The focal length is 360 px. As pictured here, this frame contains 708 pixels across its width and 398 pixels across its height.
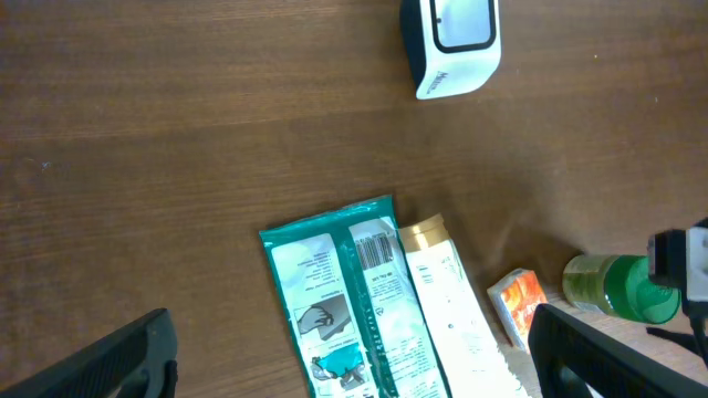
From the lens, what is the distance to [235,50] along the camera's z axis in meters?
0.388

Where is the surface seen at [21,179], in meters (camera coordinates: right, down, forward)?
(-0.307, -0.018, 0.327)

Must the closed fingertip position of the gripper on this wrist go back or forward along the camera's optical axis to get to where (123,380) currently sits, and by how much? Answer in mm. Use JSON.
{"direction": "back", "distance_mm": 21}

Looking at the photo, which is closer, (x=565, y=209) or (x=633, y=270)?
(x=633, y=270)

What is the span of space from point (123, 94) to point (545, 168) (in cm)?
48.5

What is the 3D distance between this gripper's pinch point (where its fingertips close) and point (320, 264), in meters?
0.266

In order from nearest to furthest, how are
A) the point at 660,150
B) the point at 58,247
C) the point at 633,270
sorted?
the point at 58,247, the point at 633,270, the point at 660,150

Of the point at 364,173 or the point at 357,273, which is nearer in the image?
the point at 357,273

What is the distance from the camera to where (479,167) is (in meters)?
0.429

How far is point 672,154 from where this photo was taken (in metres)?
0.495

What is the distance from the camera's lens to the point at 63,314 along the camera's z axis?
317 millimetres

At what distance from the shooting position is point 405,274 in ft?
1.233

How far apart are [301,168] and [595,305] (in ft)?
1.150

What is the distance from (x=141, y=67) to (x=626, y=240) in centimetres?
60.5

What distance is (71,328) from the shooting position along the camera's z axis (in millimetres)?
316

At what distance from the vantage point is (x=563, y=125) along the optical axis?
1.524 ft

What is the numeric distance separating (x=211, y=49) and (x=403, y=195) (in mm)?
260

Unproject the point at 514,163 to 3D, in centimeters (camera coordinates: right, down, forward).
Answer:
(19.5, -4.5, 44.0)

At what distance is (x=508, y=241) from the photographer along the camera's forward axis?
0.421 metres

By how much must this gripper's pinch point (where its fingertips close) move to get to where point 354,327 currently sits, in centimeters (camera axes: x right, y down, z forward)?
(0.0, 9.2, 25.5)

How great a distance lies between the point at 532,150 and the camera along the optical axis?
44.8 centimetres

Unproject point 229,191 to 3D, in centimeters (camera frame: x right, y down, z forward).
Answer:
(-12.8, -0.8, 36.4)

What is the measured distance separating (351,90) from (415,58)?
0.080 metres

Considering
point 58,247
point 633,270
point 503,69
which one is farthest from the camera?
point 503,69

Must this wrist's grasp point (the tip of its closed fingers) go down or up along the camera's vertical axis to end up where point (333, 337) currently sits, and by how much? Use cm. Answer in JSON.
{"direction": "down", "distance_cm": 9.9}

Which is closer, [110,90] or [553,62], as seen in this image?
[110,90]

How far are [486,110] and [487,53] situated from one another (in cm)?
8.0
